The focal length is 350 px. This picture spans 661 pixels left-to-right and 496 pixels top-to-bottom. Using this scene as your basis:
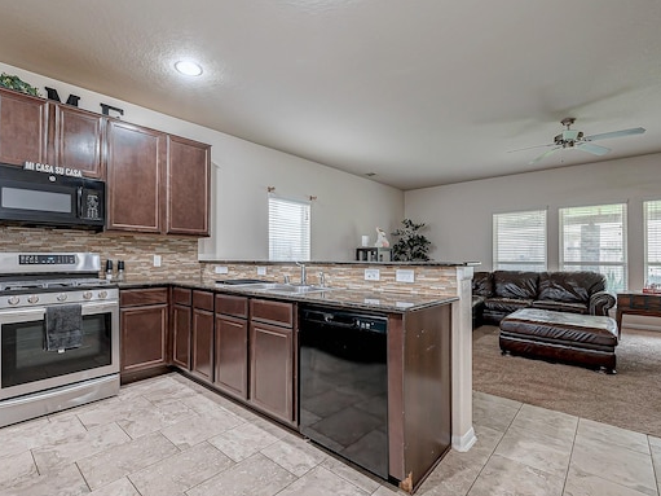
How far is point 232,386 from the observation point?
264cm

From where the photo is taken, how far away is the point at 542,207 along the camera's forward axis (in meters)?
6.57

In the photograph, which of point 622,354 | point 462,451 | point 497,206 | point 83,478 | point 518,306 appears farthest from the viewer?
point 497,206

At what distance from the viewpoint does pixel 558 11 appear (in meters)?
2.38

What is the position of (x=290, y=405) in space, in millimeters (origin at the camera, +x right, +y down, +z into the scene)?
(-258, 1006, 2212)

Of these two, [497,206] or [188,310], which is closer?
[188,310]

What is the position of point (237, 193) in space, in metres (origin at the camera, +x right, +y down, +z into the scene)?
(-1.24, -0.71, 4.61)

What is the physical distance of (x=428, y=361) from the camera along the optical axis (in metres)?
1.93

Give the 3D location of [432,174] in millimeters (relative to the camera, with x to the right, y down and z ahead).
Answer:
(1930, -1395, 6785)

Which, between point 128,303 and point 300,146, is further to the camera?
point 300,146

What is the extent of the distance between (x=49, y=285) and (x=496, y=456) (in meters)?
3.33

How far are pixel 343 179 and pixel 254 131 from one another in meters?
2.41

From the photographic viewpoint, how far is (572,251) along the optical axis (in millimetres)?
6371

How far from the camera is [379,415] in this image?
1.79 metres

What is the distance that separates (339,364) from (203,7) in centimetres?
239

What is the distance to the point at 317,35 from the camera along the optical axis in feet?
8.40

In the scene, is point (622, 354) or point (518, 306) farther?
point (518, 306)

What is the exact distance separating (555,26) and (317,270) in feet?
7.96

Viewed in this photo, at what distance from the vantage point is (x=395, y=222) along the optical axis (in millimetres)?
7977

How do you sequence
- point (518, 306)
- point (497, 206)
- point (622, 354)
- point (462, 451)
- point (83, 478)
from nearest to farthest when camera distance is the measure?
1. point (83, 478)
2. point (462, 451)
3. point (622, 354)
4. point (518, 306)
5. point (497, 206)

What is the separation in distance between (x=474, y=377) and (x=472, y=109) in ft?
9.12

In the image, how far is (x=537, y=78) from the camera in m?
3.24

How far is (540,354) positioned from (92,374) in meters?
4.30
